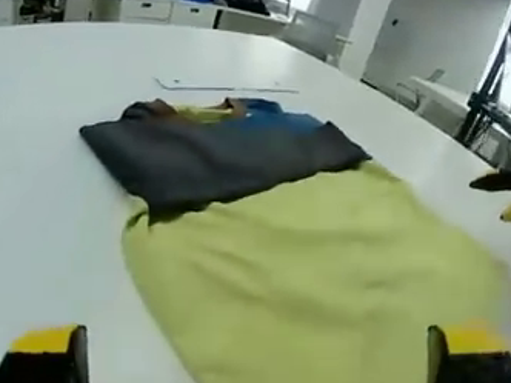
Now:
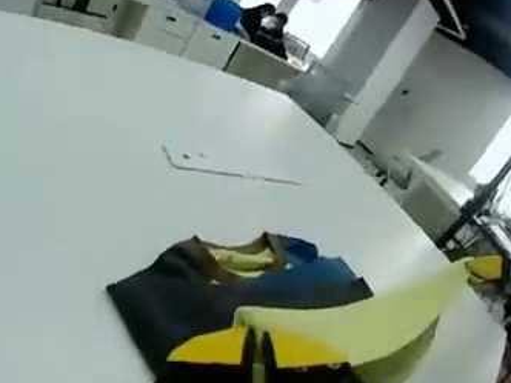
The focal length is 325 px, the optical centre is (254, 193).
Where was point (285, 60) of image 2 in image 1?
[268, 16]
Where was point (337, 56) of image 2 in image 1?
[320, 3]
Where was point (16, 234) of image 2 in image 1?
[17, 150]
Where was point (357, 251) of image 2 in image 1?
[363, 135]
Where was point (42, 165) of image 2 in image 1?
[39, 106]
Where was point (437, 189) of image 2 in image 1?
[448, 104]
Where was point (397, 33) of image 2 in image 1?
out of view
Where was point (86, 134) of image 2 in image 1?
[77, 81]
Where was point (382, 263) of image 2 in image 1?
[393, 144]
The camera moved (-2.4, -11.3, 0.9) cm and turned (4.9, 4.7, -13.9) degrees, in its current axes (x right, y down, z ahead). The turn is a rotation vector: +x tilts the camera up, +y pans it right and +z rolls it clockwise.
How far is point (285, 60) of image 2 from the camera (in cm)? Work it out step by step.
Match in image 1: (268, 16)
Lens distortion: too large to triangulate
Estimated depth ≈ 275.4 cm
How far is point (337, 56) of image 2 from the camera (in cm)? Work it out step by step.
Match in image 1: (320, 3)
Lens distortion: too large to triangulate
Estimated depth ≈ 424.0 cm
